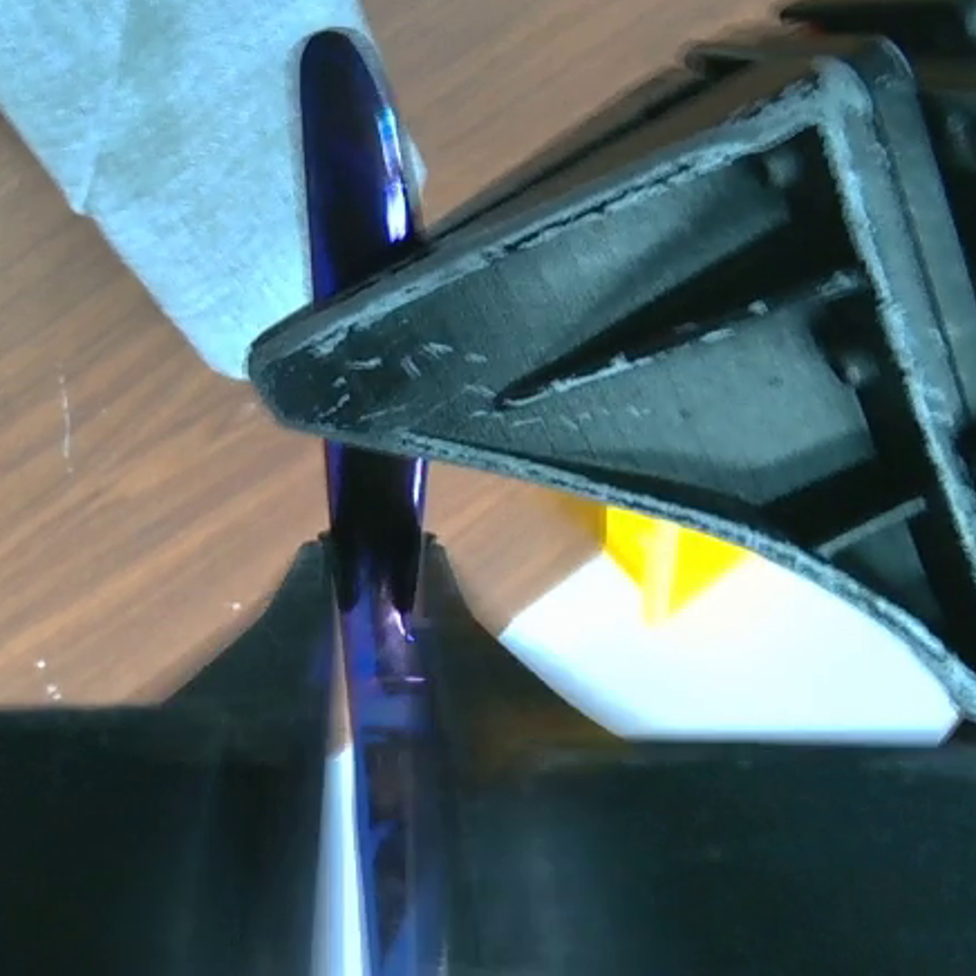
Query: Find the left/right offset of the grey cloth near (133, 34) relative to the tips of the gripper. I need it in cm.
Result: 5.4 centimeters to the left
Query: What's the approach-axis offset to the grey cloth near (133, 34) from the fingertips (cm)?
Result: around 11.3 centimeters
